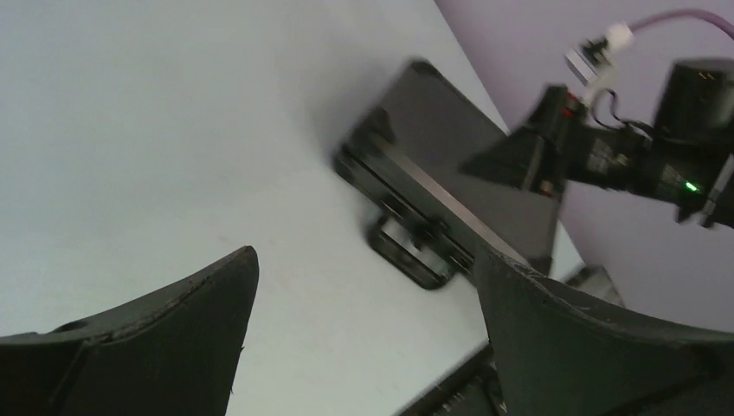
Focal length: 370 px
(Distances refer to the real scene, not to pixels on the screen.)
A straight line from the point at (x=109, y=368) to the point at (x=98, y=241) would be 36.7cm long.
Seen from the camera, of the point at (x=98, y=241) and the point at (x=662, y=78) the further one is the point at (x=662, y=78).
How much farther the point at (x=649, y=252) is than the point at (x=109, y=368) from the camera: 60.2cm.
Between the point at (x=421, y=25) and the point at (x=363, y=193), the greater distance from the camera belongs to the point at (x=421, y=25).
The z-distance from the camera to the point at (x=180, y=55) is 47.1cm.
